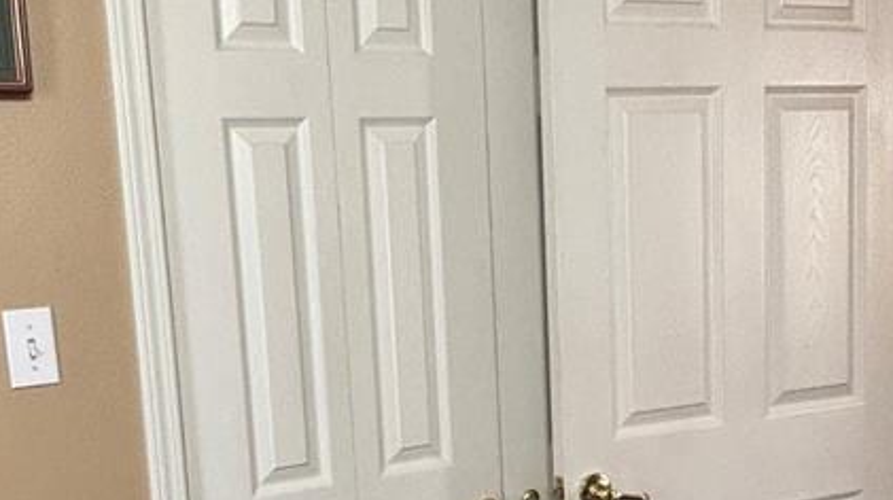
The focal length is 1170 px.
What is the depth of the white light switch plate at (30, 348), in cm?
175.0
